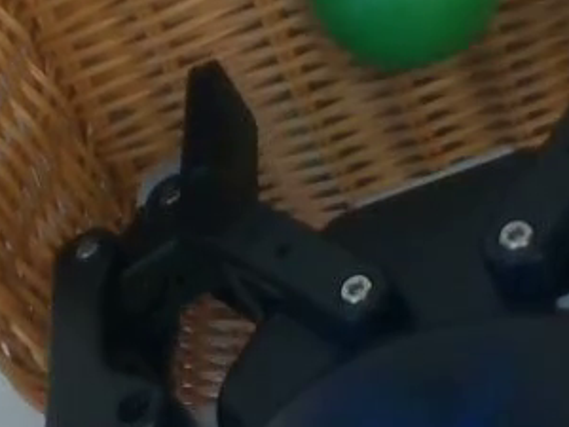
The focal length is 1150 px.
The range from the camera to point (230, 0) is 28.6cm.
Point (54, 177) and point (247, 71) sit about 5.8cm from each other.
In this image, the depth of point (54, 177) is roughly 30.3cm.
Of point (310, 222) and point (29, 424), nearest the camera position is point (310, 222).
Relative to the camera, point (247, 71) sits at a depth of 29.7cm.
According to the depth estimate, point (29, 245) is 29.5cm from the camera.
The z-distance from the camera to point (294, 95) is 30.0cm.
